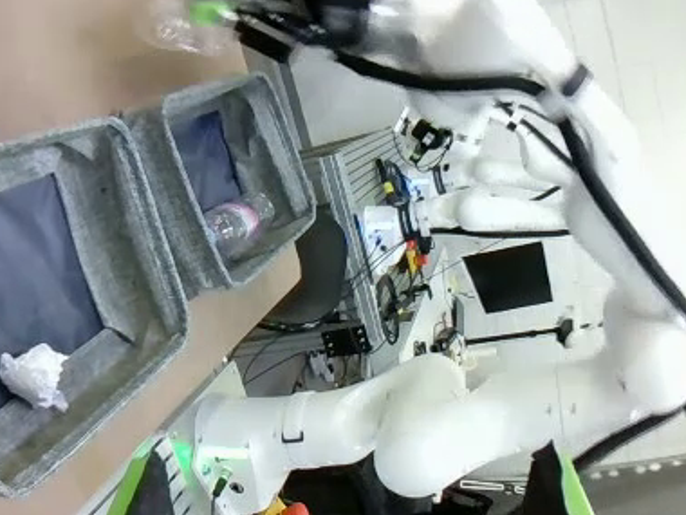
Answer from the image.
Q1. ok so the surface at column 302, row 286 and the surface at column 585, row 277, which one is further away from the camera in this shot
A1. surface at column 585, row 277

Q2. Camera distance of the surface at column 324, row 103 in feet?
A2. 11.9

Q3. What's the camera depth reading for the surface at column 551, row 297 in feet?
A3. 10.0

Q4. How far is the surface at column 8, row 412 from where the picture was taken in feet?
A4. 1.5

